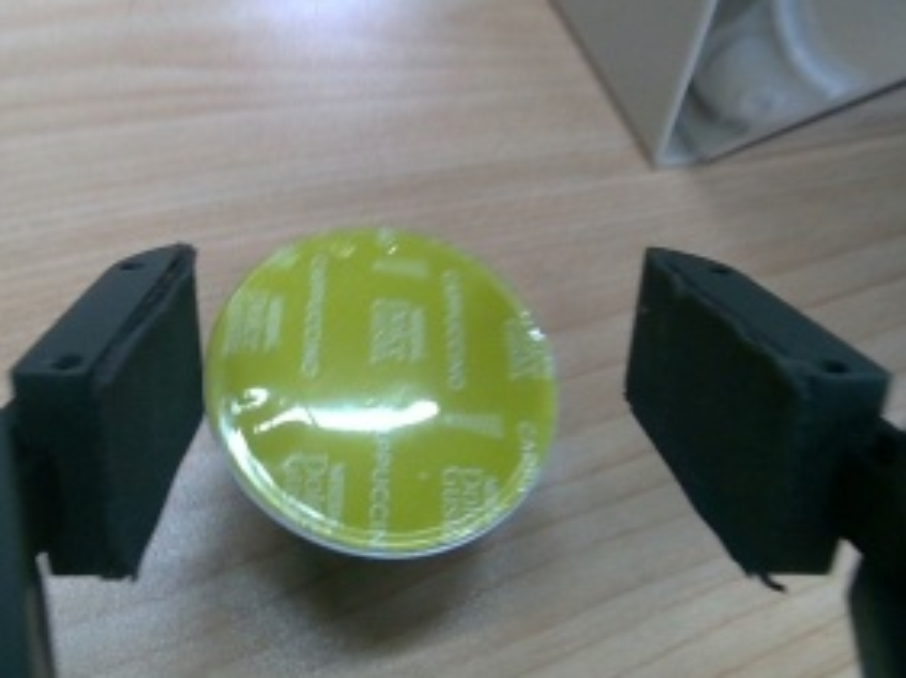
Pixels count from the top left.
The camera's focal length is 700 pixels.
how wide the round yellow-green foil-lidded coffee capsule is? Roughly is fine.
It measures about 5 cm.
